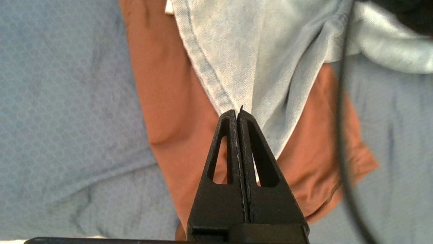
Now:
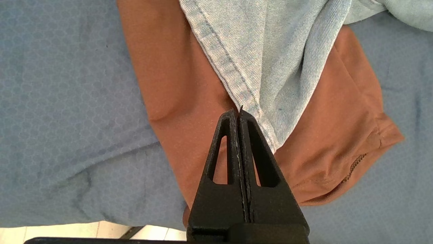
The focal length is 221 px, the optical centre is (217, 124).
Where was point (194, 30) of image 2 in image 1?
[194, 67]
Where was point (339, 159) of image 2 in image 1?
[320, 184]
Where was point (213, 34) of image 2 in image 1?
[210, 71]
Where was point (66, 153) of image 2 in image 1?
[71, 171]
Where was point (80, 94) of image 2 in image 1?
[88, 117]
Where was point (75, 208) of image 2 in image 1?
[73, 223]
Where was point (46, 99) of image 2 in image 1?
[57, 120]
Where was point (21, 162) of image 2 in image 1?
[28, 178]
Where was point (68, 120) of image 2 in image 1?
[75, 141]
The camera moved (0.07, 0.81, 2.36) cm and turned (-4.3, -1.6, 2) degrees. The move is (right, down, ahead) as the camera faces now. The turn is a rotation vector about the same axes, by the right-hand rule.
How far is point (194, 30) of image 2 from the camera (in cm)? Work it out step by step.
In image 1: (194, 67)
Lens distortion: small
Without the rotation = (194, 67) rotated by (4.3, 1.6, -2) degrees = (197, 50)
Parallax in y = 50 - 30 = 20 px
Pixels from centre = 50 - 124 = -74 px
Depth = (focal length * move down - pixels from centre * move ahead) / parallax = (221 * 0.81 - (-74) * 2.36) / 20 = (179.01 - (-174.64)) / 20 = 353.65 / 20 = 17.7 cm
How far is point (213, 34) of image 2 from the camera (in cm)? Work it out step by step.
In image 1: (210, 71)
Lens distortion: small
Without the rotation = (210, 71) rotated by (4.3, 1.6, -2) degrees = (214, 53)
Parallax in y = 53 - 34 = 19 px
Pixels from centre = 53 - 124 = -71 px
Depth = (focal length * move down - pixels from centre * move ahead) / parallax = (221 * 0.81 - (-71) * 2.36) / 19 = (179.01 - (-167.56)) / 19 = 346.57 / 19 = 18.2 cm
